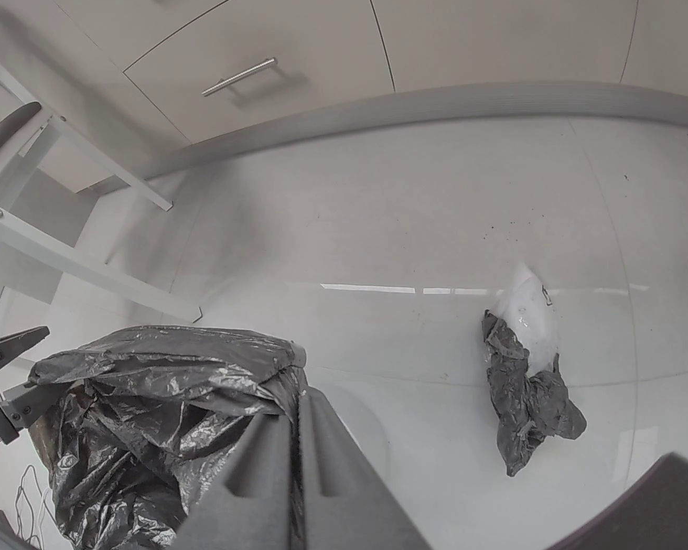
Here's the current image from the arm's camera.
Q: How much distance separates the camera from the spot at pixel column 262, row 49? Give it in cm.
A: 31.3
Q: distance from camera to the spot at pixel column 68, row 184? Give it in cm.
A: 67.6
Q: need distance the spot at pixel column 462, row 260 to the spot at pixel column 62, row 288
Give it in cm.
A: 127.3
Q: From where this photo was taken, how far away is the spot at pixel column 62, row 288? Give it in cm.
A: 69.2
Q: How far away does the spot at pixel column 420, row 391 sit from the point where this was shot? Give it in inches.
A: 13.0
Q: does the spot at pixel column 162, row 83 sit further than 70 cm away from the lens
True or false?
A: False.
